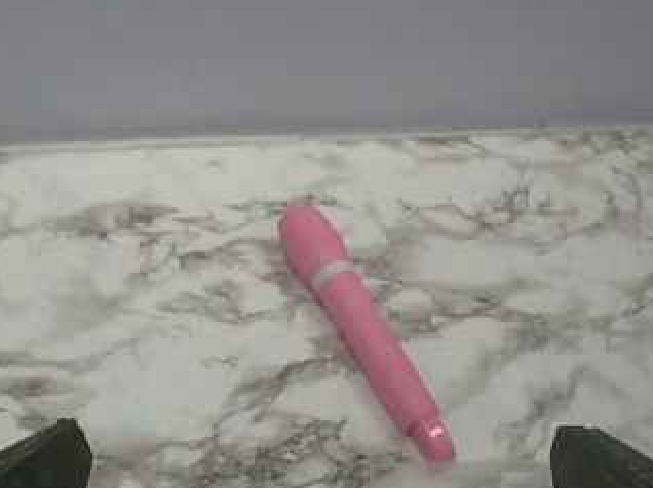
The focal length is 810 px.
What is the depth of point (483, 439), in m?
0.624
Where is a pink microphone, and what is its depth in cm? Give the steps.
Pixel: (366, 331)
Edges: (290, 207), (436, 462)
Size in the image = sqrt((436 - 290)**2 + (462 - 207)**2) = 294 px
True size ~ 23.1 cm
Distance from the camera = focal length * true size / size in the image = 810 * 23.1 / 294 = 63.6 cm
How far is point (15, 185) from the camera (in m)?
0.626
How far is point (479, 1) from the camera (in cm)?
70.0
